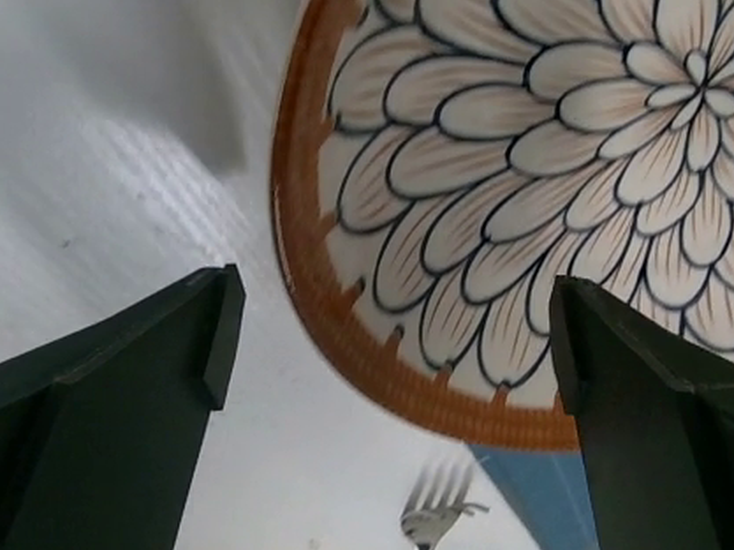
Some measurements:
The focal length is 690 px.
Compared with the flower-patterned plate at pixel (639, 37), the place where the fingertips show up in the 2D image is lower.
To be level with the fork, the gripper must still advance 6 mm.
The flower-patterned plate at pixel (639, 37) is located 76 mm from the end effector's fingertips.
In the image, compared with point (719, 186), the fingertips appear lower.
